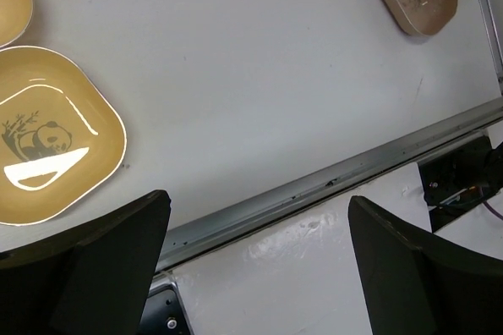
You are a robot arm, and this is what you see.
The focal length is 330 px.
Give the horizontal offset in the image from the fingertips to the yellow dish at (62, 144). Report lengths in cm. left 20.4
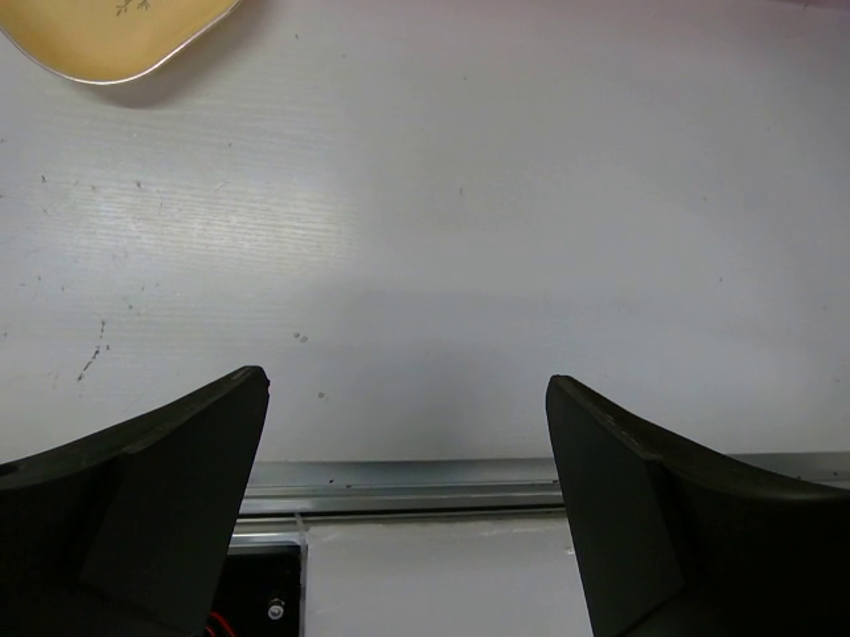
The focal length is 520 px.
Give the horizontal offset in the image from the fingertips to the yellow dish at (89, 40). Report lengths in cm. left 18.8
